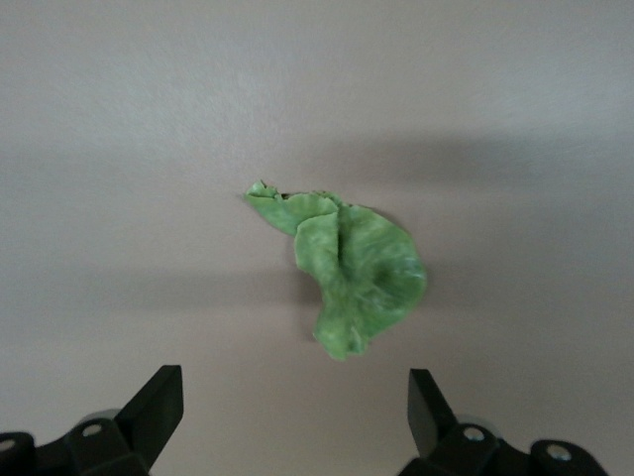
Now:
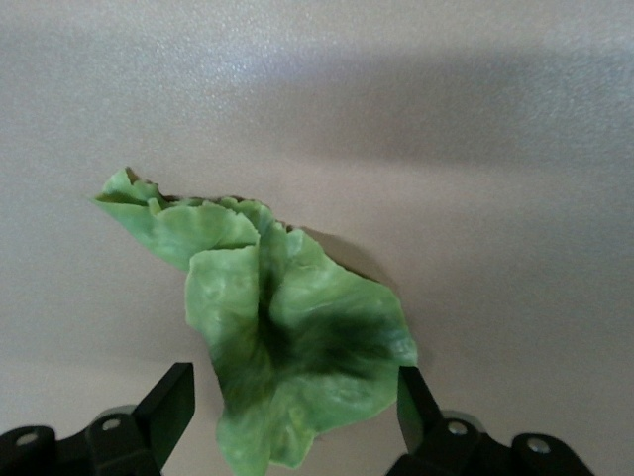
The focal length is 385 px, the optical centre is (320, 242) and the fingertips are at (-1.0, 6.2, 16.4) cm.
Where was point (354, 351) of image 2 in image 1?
[389, 275]
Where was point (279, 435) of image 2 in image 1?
[350, 333]
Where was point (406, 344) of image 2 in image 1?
[418, 269]
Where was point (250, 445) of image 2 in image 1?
[338, 331]
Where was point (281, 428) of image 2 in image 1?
[351, 329]
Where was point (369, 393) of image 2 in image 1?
[400, 302]
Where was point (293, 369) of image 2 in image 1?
[356, 289]
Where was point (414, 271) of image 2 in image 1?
[419, 223]
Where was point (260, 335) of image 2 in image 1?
[339, 265]
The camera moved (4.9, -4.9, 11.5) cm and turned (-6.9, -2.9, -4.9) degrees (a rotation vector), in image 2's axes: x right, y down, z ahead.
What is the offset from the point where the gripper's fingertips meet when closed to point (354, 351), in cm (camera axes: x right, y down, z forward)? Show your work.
In image 1: (389, 275)
Lens distortion: small
Corrected for the turn = (389, 275) rotated by (6.9, 2.9, 4.9) degrees = (408, 235)
Disparity in y = 235 - 351 = -116 px
Pixels from centre = 235 - 242 = -7 px
Depth = (focal length · move down - pixels from centre · move ahead) / disparity = (385 · (-4.9) - (-7) · 11.5) / (-116) = (-1886.5 - (-80.5)) / (-116) = -1806 / (-116) = 15.6 cm
Right of the camera = (x - centre x) · depth / focal length = (354 - 320) · 15.6 / 385 = 1.4 cm
Down from the camera = (y - centre y) · depth / focal length = (351 - 242) · 15.6 / 385 = 4.4 cm
From the fingertips = (right, down, depth) - fingertips = (1.4, 4.4, 15.6) - (-1.0, 6.2, 16.4) = (2.4, -1.8, -0.8) cm
Between the fingers? no
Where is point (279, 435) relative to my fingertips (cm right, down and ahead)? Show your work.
In image 1: (350, 333)
Lens distortion: small
Corrected for the turn = (350, 333) rotated by (6.9, 2.9, 4.9) degrees = (363, 289)
Disparity in y = 289 - 435 = -146 px
Pixels from centre = 289 - 242 = 47 px
Depth = (focal length · move down - pixels from centre · move ahead) / disparity = (385 · (-4.9) - 47 · 11.5) / (-146) = (-1886.5 - 540.5) / (-146) = -2427 / (-146) = 16.6 cm
Right of the camera = (x - centre x) · depth / focal length = (279 - 320) · 16.6 / 385 = -1.8 cm
Down from the camera = (y - centre y) · depth / focal length = (435 - 242) · 16.6 / 385 = 8.3 cm
From the fingertips = (right, down, depth) - fingertips = (-1.8, 8.3, 16.6) - (-1.0, 6.2, 16.4) = (-0.8, 2.1, 0.2) cm
Between the fingers? no
